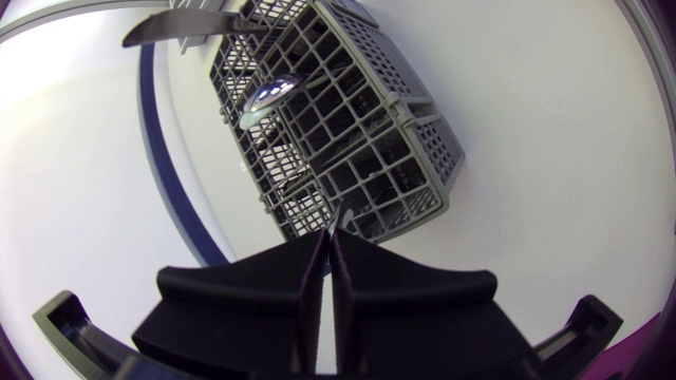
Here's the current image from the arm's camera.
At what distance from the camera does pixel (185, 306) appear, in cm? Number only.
3.7
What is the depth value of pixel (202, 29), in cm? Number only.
10.1
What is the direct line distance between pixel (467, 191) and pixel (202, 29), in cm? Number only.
25.5
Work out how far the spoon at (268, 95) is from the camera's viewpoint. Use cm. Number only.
13.2
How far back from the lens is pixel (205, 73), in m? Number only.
0.471
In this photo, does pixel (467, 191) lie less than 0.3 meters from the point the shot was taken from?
Yes
